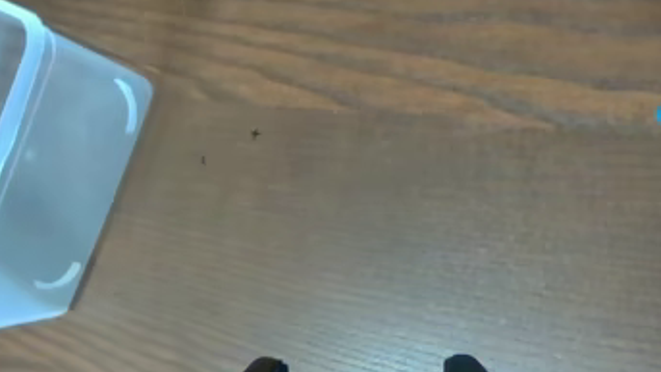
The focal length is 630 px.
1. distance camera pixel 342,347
About 31.9 cm
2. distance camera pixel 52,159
About 33.9 cm
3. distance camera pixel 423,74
About 31.6 cm
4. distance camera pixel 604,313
About 26.7 cm
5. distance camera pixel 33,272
About 35.8 cm
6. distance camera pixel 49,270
About 37.0 cm
